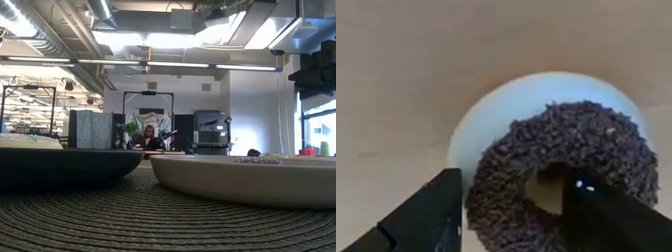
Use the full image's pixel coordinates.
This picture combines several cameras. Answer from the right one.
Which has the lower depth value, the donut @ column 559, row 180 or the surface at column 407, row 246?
surface at column 407, row 246
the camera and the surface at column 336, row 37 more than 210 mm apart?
no
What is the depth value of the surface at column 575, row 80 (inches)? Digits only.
4.5
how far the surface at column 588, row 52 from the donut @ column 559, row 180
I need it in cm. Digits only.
3.4
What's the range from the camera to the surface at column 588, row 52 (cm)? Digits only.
11.9
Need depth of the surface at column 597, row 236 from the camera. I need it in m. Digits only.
0.085
